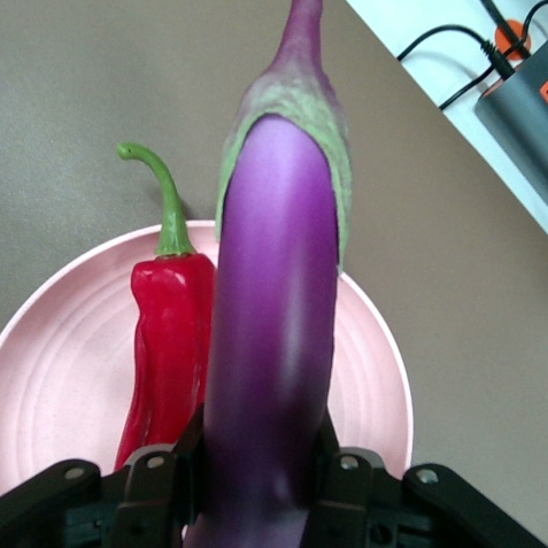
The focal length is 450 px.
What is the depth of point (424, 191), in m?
0.263
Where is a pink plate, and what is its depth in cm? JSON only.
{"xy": [53, 387], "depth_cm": 20.2}
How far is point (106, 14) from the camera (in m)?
0.225
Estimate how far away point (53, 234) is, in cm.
21.4
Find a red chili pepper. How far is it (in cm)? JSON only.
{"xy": [170, 284], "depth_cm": 18.3}
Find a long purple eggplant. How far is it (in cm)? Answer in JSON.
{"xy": [283, 214], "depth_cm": 10.9}
